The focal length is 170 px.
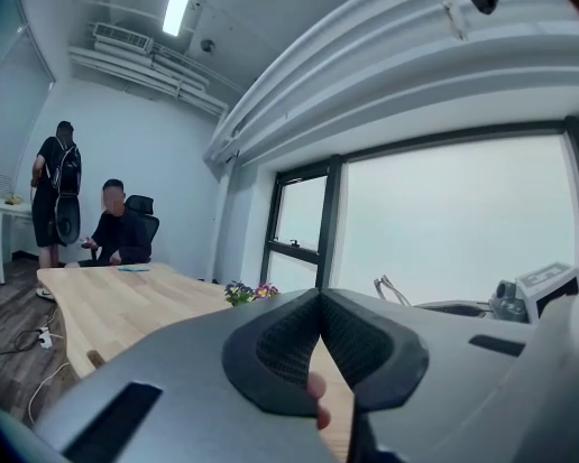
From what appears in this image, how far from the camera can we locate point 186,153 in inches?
89.44

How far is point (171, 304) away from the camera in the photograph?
0.602 metres

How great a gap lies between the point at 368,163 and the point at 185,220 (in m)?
2.545

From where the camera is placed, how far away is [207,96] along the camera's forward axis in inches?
73.28

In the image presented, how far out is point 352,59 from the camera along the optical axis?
0.558 meters

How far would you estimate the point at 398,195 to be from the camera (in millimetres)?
982

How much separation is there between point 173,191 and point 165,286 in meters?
2.046

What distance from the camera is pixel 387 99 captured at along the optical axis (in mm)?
707

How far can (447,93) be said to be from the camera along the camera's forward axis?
44.6cm

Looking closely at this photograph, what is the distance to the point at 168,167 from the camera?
84.86 inches

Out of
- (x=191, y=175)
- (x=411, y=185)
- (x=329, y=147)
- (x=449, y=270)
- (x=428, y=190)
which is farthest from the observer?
(x=191, y=175)

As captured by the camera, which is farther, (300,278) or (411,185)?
(300,278)

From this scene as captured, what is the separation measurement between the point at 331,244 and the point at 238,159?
1905mm

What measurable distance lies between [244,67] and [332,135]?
6.616ft

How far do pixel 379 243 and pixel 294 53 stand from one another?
1282 mm

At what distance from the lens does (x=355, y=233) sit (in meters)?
1.227

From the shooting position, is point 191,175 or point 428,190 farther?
point 191,175

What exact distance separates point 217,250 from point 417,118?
2719mm

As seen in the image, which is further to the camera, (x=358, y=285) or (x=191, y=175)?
(x=191, y=175)

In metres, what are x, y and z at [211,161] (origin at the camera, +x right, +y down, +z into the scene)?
(-1.286, -1.087, 2.518)

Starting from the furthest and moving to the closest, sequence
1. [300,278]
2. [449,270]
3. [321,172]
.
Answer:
1. [300,278]
2. [321,172]
3. [449,270]

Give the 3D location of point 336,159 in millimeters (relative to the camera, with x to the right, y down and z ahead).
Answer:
(382, -601, 1294)

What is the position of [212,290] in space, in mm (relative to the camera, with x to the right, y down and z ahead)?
(-388, 302, 826)
